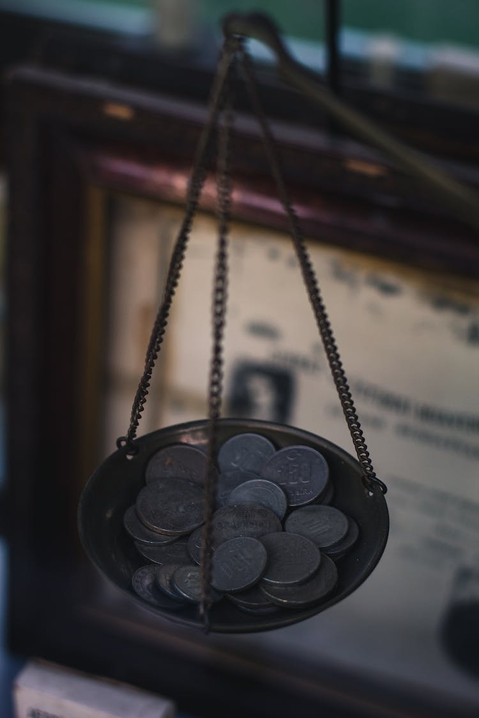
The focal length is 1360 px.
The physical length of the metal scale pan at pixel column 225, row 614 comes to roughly 111 millimetres.
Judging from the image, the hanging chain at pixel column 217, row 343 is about 190 millimetres long.
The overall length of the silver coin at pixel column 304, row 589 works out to 25 millimetres.
